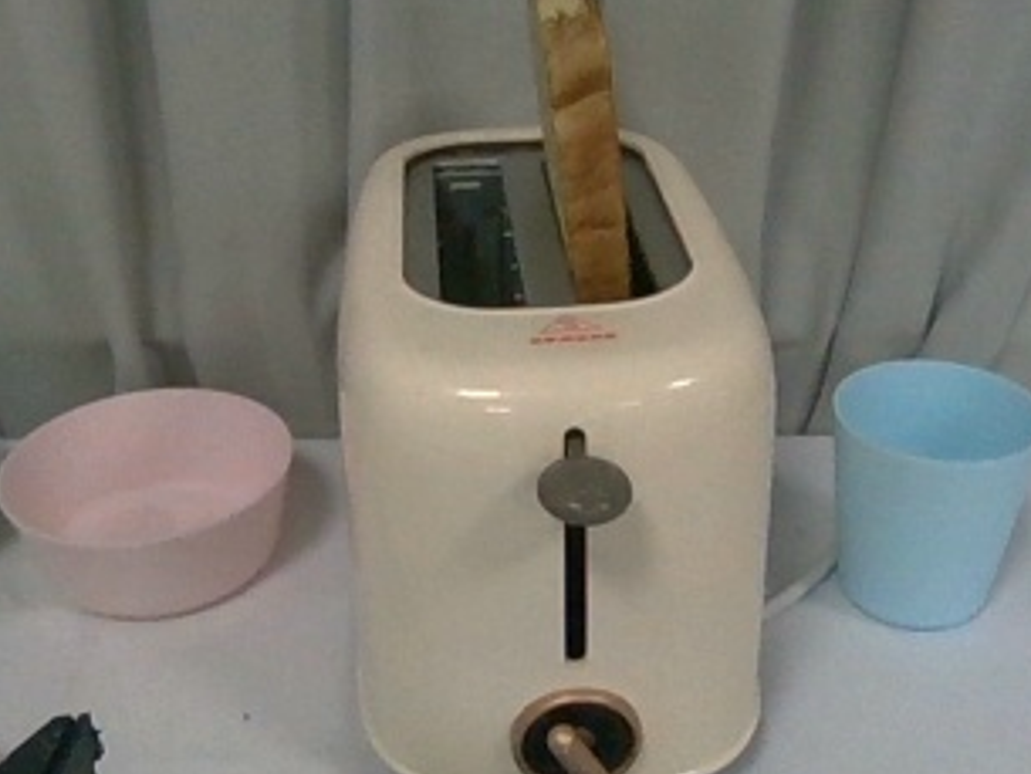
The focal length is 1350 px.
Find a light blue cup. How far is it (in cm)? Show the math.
Location: (944, 539)
Edges: (939, 363), (939, 626)
Size in pixels = 626 − 363 = 263 px
Actual size ≈ 10.0 cm
Depth = focal length × actual size / size in pixels = 1350 × 10.0 / 263 = 51.3 cm
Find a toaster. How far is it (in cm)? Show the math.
Location: (556, 457)
Edges: (346, 466), (769, 466)
Size in pixels = 769 − 346 = 423 px
Actual size ≈ 12.0 cm
Depth = focal length × actual size / size in pixels = 1350 × 12.0 / 423 = 38.3 cm
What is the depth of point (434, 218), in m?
0.459
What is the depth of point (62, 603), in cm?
53.4
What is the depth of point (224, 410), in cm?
58.3
